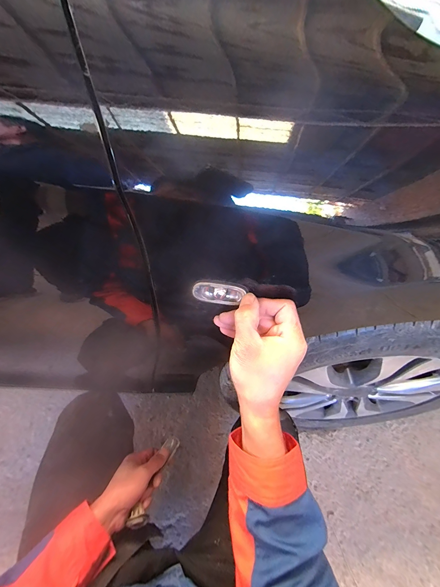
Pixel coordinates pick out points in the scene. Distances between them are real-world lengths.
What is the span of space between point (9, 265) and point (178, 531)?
2.629 ft

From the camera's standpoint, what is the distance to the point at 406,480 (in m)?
0.838

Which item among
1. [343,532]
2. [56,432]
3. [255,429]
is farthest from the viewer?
[343,532]

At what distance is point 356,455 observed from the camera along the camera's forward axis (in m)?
0.863

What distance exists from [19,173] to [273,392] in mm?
607

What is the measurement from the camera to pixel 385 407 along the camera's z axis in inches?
30.04

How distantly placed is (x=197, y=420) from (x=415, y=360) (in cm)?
65.4

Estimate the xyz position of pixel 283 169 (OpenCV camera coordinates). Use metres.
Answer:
(0.114, -0.223, 0.462)

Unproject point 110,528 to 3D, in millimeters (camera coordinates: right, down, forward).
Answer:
(-171, 367, 402)

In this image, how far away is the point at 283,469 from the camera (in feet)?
0.926

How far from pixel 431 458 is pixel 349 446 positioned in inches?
11.04

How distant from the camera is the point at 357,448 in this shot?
87.7 cm

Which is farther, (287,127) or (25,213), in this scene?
(25,213)

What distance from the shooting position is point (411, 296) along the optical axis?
300mm

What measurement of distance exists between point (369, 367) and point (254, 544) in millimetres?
402

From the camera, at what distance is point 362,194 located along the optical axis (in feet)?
1.608

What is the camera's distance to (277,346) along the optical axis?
0.271 meters

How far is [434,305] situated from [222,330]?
0.251 metres

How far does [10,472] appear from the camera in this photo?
745mm

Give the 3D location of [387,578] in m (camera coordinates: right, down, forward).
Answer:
(0.452, 0.769, 0.696)

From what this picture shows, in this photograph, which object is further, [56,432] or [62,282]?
[62,282]

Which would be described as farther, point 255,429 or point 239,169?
point 239,169

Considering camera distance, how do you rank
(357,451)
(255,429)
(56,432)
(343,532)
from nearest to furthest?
(255,429)
(56,432)
(343,532)
(357,451)
